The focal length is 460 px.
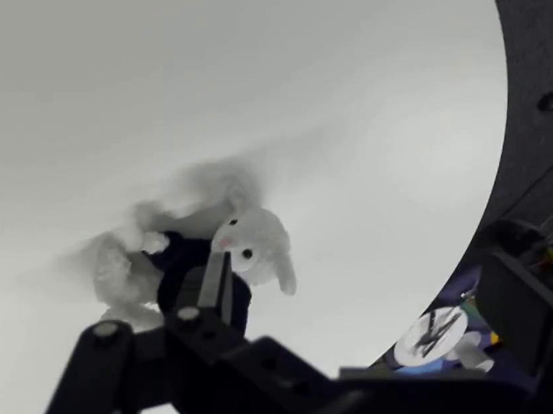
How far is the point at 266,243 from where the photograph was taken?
595 mm

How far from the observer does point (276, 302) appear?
81.5 cm

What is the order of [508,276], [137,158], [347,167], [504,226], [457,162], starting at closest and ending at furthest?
[508,276]
[137,158]
[347,167]
[457,162]
[504,226]

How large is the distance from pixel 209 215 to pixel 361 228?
27.3cm

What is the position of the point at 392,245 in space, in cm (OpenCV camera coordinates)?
(21.1, 7.1, 83.4)

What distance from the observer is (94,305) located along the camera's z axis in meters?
0.679

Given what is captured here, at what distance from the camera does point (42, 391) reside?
745 mm

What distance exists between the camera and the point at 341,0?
545 millimetres

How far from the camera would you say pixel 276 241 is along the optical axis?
0.602m

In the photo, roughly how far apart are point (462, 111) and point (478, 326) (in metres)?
1.031

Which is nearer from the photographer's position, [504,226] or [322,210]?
[322,210]

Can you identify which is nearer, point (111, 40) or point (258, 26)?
point (111, 40)

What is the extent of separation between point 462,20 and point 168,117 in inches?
16.12

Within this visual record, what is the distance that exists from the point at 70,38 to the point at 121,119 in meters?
0.103

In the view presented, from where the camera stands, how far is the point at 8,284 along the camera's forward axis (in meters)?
0.608

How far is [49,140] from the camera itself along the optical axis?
52.0 centimetres

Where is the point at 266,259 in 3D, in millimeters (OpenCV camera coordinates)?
(-13, 70, 597)

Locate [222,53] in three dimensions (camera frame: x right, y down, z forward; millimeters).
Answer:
(-63, -180, 533)

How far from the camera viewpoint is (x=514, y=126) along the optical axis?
1713 millimetres

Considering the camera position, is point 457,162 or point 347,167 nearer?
point 347,167

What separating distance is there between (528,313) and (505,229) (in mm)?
2156

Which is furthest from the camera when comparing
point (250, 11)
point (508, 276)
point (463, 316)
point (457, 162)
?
point (463, 316)

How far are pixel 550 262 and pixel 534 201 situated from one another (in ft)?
1.562
